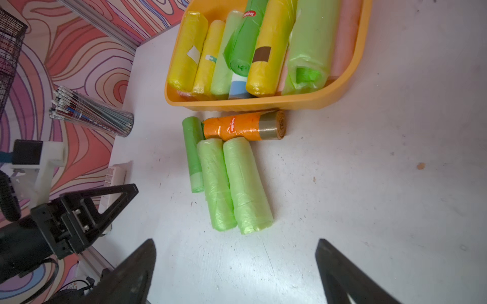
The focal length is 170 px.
forward fingertip travel left to the storage box at (250, 105): 20 cm
fingertip aim correction toward the storage box at (250, 105): right 2 cm, up 3 cm
